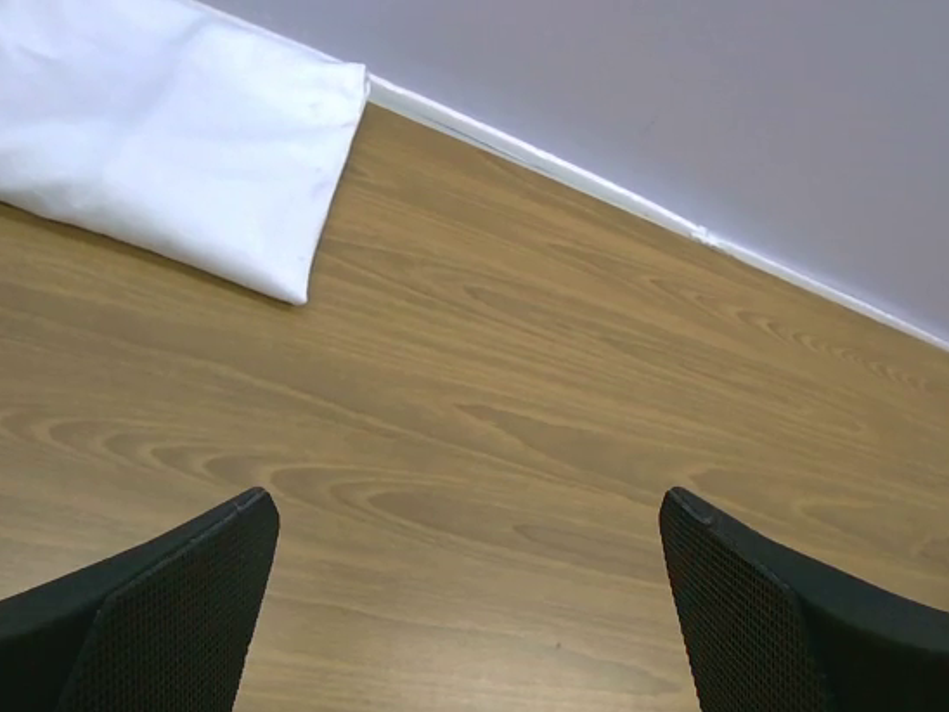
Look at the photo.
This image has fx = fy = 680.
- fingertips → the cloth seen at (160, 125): 37 centimetres
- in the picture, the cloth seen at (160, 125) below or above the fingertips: above
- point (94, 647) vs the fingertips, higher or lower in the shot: lower
